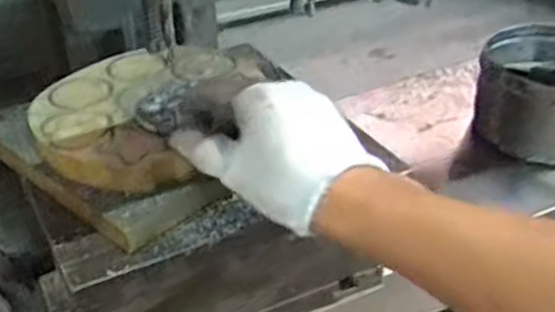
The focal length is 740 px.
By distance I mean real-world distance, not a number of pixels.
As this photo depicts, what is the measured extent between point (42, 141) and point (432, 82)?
51.4 cm

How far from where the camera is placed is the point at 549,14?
4.748ft

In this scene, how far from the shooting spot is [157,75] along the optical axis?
594 mm

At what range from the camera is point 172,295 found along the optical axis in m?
0.485

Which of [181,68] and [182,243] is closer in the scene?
[182,243]

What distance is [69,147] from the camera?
50.3 centimetres

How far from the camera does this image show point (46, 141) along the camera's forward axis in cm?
50.8

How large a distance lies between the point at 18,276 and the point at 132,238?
0.520ft

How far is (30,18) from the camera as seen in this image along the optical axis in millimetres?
1085

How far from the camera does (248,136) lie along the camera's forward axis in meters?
0.443

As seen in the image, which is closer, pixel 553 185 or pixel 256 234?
pixel 256 234

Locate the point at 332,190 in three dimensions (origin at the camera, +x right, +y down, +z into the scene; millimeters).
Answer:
(29, 19, 421)

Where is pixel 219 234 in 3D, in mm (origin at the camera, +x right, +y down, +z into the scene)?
(-38, 51, 486)

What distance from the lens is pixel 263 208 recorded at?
0.444 metres

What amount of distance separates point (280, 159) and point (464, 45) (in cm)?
81.8

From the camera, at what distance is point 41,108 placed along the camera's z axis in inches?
21.46

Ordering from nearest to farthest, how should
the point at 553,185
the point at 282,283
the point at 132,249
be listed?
1. the point at 132,249
2. the point at 282,283
3. the point at 553,185

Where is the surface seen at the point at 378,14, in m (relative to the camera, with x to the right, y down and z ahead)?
(0.181, -0.259, 1.387)

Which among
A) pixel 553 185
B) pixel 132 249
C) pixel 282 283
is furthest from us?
pixel 553 185

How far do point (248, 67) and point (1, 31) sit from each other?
25.60 inches

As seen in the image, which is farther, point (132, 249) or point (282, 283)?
point (282, 283)

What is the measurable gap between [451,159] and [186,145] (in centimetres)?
35.7

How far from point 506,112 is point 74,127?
42.9 centimetres
